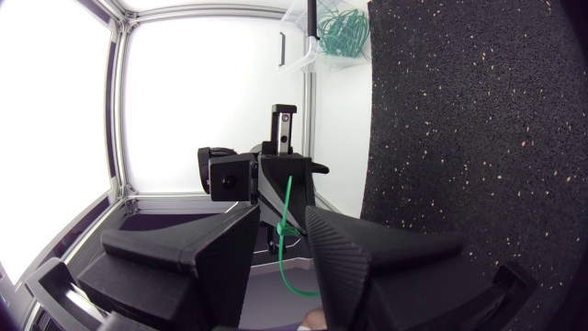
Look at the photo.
Can you tell how far point (364,146) is from the camera (centimetres)? Just the number. 50.0
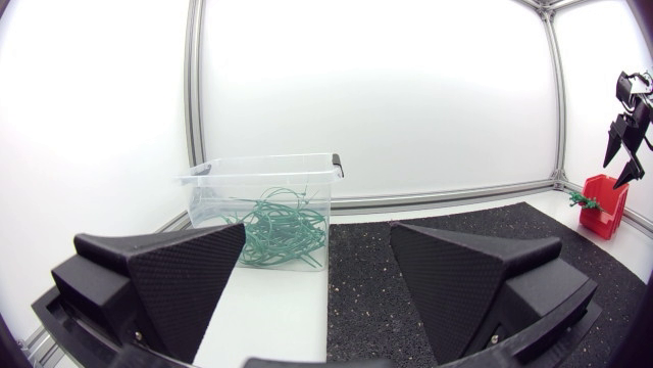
Can you tell how far the bin located at (263,209) is from the camera (centimetres)? Just the number. 33.7
